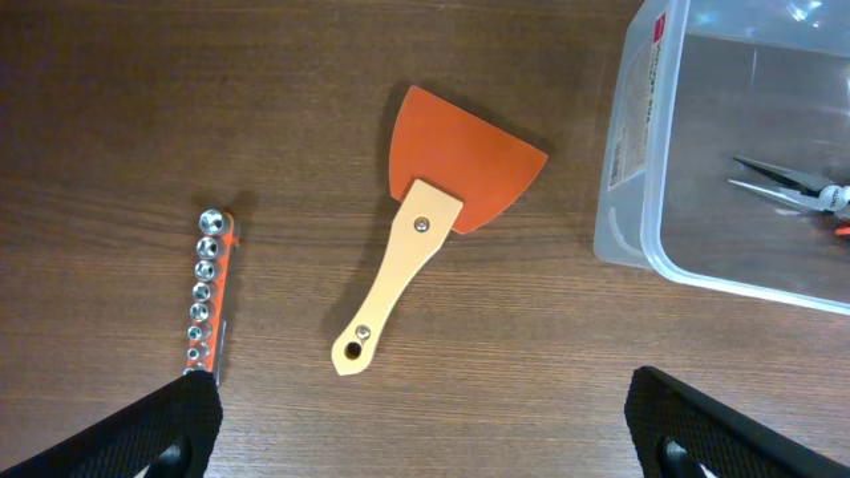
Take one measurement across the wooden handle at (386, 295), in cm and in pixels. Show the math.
Physical span ≈ 12.5 cm
Endpoints: (347, 374), (439, 191)
Span in the image = √((439 - 347)² + (374 - 191)²) = 205 px
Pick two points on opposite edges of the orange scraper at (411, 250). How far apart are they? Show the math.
Physical span ≈ 17.8 cm
Endpoints: (347, 374), (480, 119)
Span in the image = √((480 - 347)² + (374 - 119)²) = 288 px
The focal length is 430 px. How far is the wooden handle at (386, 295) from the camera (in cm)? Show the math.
Distance from the camera = focal length × physical span / span in the image = 430 × 12.5 / 205 = 26.2 cm
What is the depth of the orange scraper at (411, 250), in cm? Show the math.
Distance from the camera = focal length × physical span / span in the image = 430 × 17.8 / 288 = 26.6 cm
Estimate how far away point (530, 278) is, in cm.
27.8
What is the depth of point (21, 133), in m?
0.298
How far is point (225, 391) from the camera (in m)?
0.280
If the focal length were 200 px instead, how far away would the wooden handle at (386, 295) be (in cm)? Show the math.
Distance from the camera = focal length × physical span / span in the image = 200 × 12.5 / 205 = 12.2 cm
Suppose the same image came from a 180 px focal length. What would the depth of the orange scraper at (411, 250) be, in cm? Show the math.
Distance from the camera = focal length × physical span / span in the image = 180 × 17.8 / 288 = 11.1 cm
